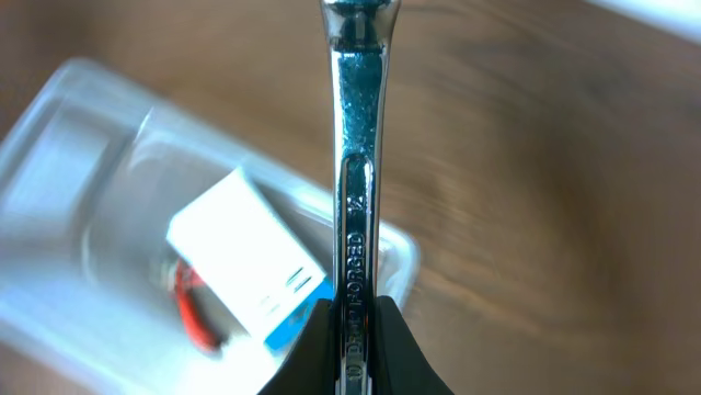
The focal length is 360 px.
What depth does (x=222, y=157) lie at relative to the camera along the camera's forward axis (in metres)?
0.361

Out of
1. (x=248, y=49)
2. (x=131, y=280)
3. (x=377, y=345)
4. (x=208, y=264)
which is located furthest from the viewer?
(x=248, y=49)

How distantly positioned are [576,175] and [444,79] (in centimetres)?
16.2

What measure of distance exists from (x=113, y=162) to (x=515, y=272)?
1.369 feet

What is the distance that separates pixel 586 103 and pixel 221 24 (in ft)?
1.275

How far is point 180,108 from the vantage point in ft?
1.213

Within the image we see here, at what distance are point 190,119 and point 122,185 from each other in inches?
3.81

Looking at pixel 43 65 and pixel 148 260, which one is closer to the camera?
pixel 148 260

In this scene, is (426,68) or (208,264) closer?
(208,264)

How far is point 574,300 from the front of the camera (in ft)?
1.096

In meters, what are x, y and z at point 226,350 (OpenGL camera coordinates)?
(-0.116, -0.147, -0.337)

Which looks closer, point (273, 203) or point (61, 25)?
point (273, 203)

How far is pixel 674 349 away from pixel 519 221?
0.587 feet

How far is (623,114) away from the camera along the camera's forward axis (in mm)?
353

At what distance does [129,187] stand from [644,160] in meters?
0.516

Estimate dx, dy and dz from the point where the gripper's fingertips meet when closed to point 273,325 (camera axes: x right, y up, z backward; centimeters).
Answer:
(-6.3, -7.6, -20.8)

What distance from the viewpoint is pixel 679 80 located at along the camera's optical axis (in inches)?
13.98

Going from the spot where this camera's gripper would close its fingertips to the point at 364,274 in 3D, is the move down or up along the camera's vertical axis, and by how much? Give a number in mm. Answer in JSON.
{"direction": "up", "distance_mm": 18}

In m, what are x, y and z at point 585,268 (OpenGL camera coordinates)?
(0.228, -0.069, -0.337)

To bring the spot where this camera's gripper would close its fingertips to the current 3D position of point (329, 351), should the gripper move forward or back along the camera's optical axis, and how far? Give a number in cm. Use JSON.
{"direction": "back", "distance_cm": 2.5}

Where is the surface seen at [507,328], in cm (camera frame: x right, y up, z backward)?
(15.1, -12.5, -33.3)

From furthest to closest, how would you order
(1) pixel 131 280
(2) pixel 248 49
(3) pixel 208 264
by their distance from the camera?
(2) pixel 248 49, (1) pixel 131 280, (3) pixel 208 264

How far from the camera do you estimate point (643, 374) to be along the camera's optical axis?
32.4 cm

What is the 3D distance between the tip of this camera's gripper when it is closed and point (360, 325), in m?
0.017

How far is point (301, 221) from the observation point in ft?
1.149

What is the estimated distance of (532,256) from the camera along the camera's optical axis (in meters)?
0.340

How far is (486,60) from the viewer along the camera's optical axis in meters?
0.365
